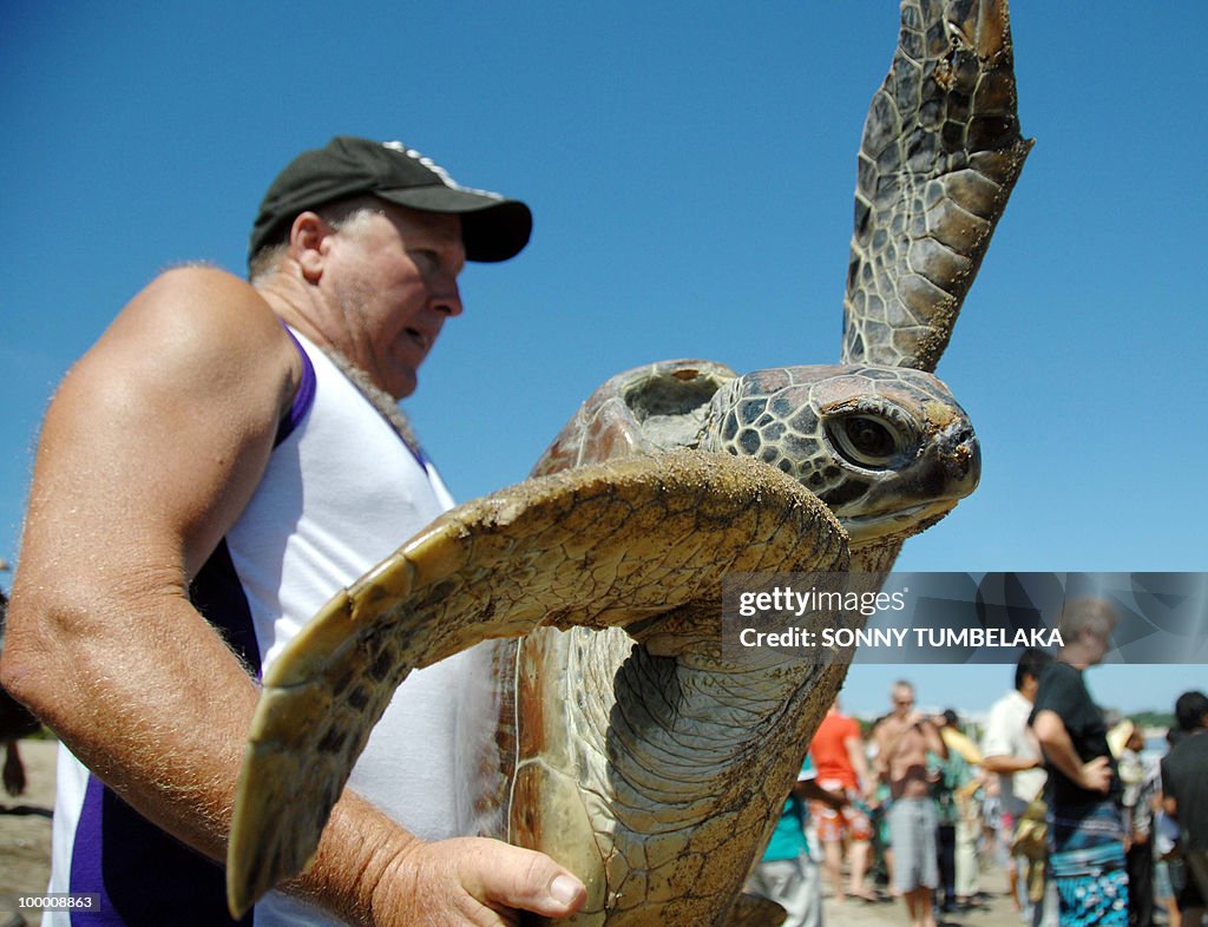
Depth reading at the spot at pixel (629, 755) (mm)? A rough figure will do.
Around 967 mm
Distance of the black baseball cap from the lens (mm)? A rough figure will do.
Around 1375 mm
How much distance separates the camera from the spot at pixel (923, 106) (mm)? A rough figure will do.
Around 1266 mm
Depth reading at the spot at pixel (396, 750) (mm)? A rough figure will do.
Around 1085 mm
